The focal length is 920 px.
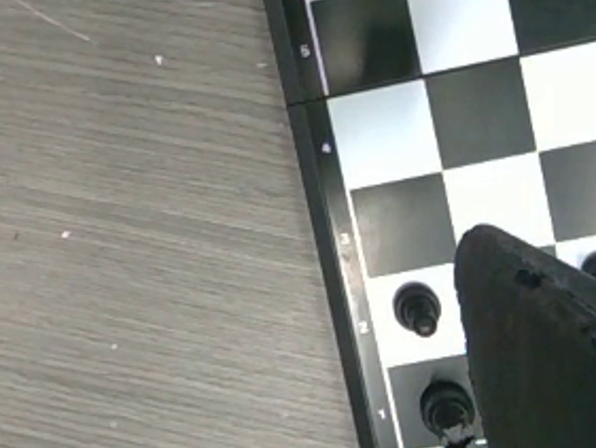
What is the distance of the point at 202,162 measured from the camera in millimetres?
328

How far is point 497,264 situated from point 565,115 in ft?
0.62

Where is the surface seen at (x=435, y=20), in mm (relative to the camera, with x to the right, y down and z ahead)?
(45, -67, 303)

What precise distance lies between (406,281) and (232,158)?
0.241 feet

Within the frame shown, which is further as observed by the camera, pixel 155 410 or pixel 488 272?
pixel 155 410

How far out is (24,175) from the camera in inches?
12.90

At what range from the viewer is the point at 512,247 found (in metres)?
0.13

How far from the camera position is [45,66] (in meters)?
0.32

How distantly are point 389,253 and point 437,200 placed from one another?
2.4cm

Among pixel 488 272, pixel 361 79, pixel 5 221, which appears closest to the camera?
pixel 488 272

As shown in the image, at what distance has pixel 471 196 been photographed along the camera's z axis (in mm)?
315

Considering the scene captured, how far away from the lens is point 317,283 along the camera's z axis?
337 millimetres

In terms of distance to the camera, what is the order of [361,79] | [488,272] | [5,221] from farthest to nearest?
1. [5,221]
2. [361,79]
3. [488,272]

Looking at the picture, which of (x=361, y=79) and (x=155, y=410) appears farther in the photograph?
(x=155, y=410)

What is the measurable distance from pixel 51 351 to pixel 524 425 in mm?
250

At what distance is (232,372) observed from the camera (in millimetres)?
344

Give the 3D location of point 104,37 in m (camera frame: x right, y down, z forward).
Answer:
(-0.069, -0.066, 0.317)

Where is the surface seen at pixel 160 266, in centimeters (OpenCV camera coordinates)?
(-5.1, 1.5, 33.6)

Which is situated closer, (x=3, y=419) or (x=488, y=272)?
(x=488, y=272)

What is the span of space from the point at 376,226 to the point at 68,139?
4.47 inches

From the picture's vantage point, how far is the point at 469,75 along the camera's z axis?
30.6 cm

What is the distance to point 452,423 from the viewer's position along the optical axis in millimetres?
326

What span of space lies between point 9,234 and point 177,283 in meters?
0.07
